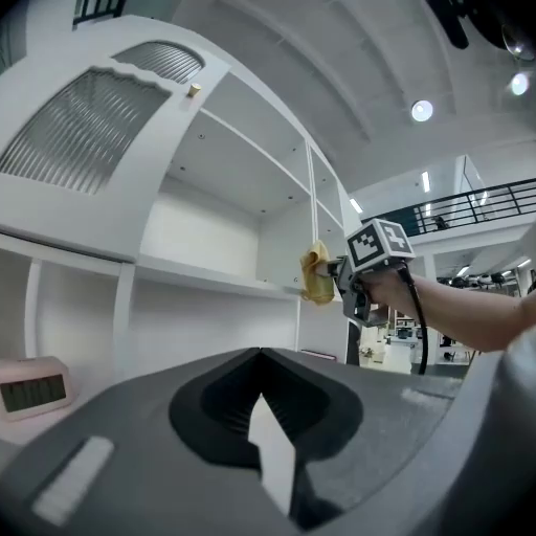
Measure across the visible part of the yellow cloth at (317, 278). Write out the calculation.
Real size ≈ 14.3 cm
Edges: (316, 242), (318, 304)
Size in the image = sqrt((318 - 316)^2 + (304 - 242)^2) = 62 px
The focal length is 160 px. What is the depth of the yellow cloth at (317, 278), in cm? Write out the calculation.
Distance = focal length * real size / size in the image = 160 * 14.3 / 62 = 36.9 cm
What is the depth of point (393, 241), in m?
0.184
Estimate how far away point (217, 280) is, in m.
0.226
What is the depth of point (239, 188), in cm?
46.3
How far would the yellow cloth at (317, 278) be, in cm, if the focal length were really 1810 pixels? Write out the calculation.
Distance = focal length * real size / size in the image = 1810 * 14.3 / 62 = 417.5 cm
